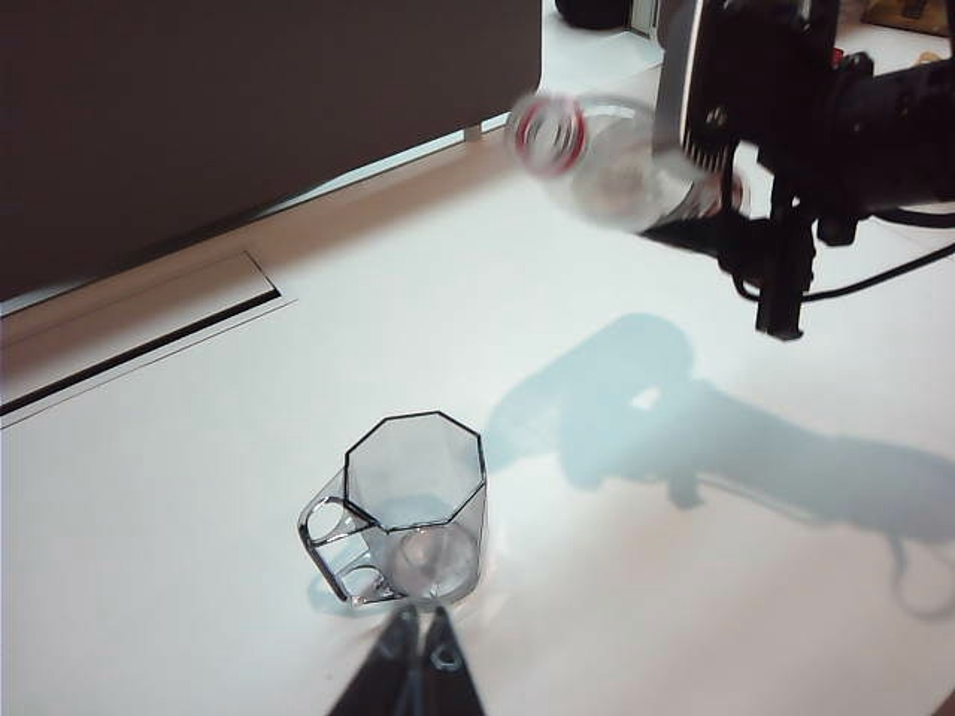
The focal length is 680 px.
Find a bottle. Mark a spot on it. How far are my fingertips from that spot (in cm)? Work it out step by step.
Where the fingertips would meet: at (423, 631), depth ≈ 9.5 cm
Bottle: at (585, 145), depth ≈ 28.9 cm
Forward = object depth − fingertip depth = 28.9 − 9.5 = 19.4 cm
Right of the fingertips ≈ 5.0 cm
Down from the fingertips ≈ -12.9 cm
Straight-line distance = √(forward² + right² + down²) = √(19.4² + 5.0² + (-12.9)²) = 23.8 cm
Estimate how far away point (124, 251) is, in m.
0.667
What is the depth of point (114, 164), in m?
0.610
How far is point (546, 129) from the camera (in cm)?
28.7
